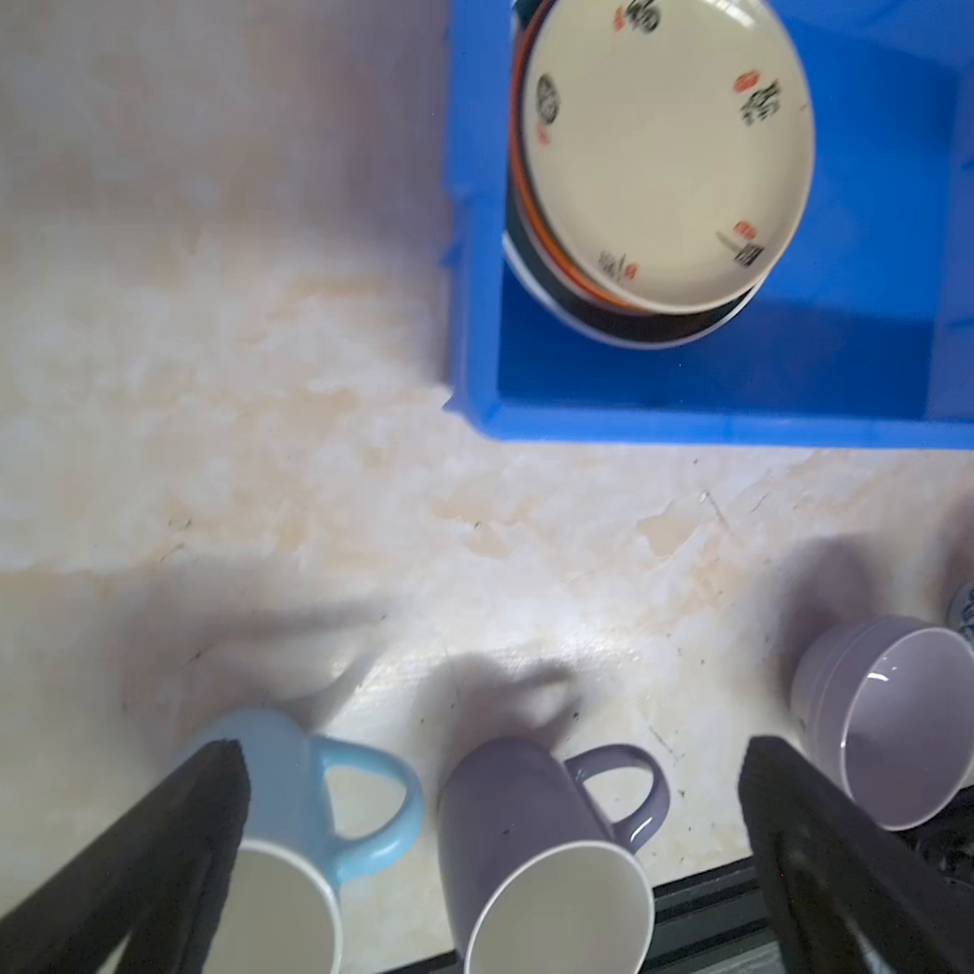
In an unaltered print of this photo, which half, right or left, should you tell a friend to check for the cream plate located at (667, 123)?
Right

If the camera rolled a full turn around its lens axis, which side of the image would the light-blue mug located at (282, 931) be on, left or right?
Left

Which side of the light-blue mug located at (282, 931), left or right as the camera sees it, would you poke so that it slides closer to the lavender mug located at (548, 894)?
Left

